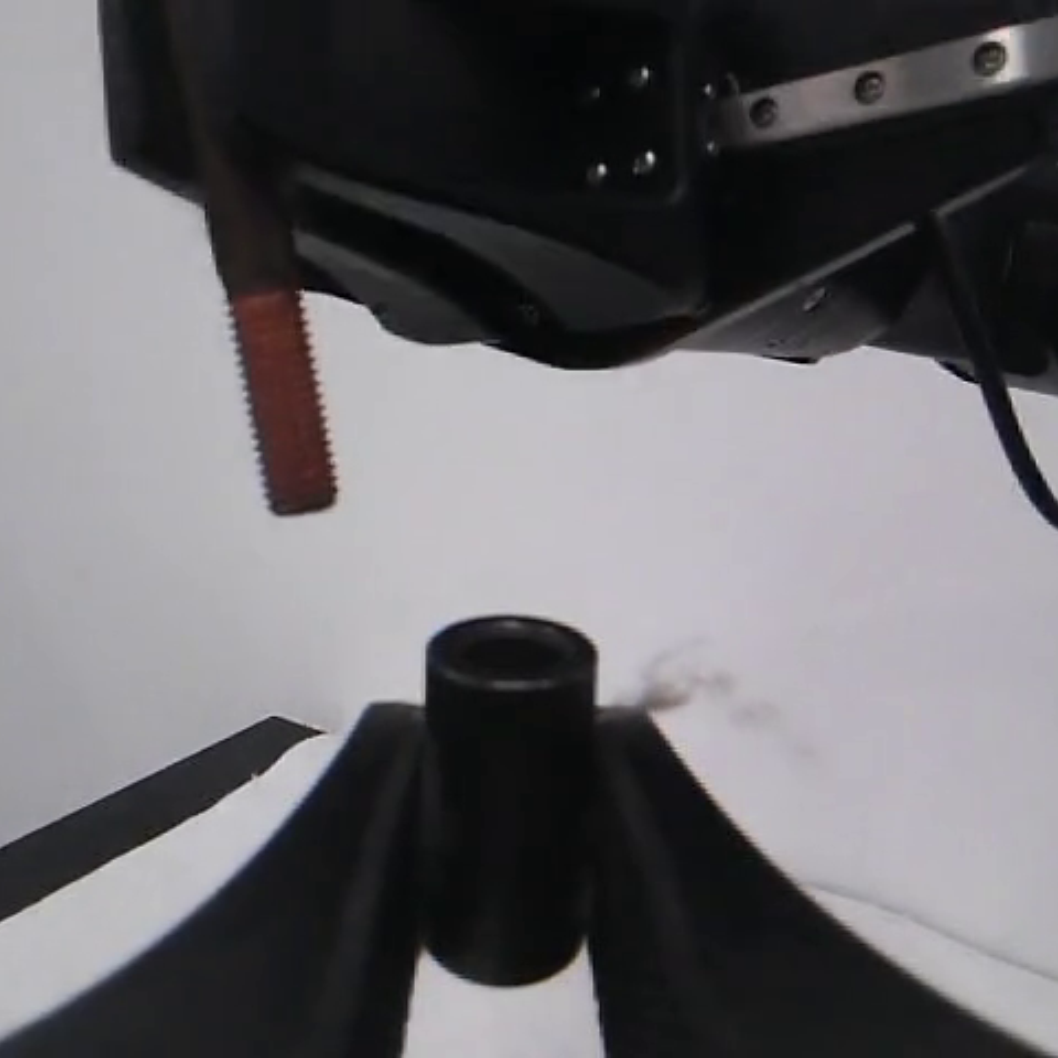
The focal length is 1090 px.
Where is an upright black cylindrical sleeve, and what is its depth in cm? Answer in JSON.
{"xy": [512, 873], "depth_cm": 10.5}
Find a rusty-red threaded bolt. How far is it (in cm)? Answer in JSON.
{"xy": [281, 397], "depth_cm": 13.0}
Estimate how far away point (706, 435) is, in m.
0.68
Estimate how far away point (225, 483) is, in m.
0.87
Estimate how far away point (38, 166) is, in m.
0.86
